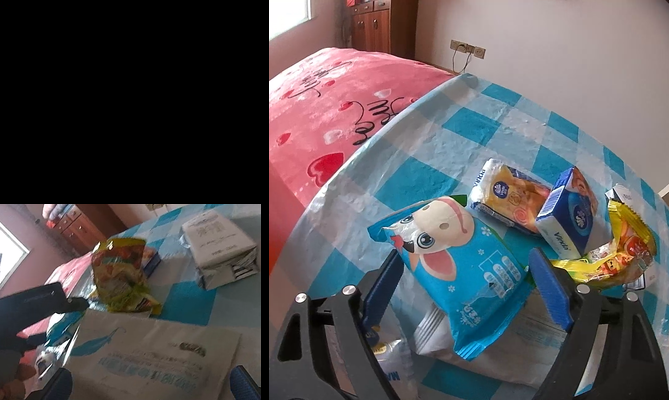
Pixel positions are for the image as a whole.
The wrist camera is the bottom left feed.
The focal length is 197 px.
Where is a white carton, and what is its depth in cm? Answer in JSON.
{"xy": [221, 243], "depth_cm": 15.3}
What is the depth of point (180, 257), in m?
0.238
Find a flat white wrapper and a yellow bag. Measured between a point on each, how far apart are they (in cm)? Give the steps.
Flat white wrapper: pixel (158, 362), depth ≈ 12.1 cm
Yellow bag: pixel (122, 272), depth ≈ 17.2 cm
Gap across the image ≈ 7.4 cm
Depth gap = 17.2 - 12.1 = 5.1 cm
Distance = √(gap across the image² + depth gap²) = √(7.4² + 5.1²) = 9.0 cm
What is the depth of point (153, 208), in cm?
163.3
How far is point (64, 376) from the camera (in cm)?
9.8
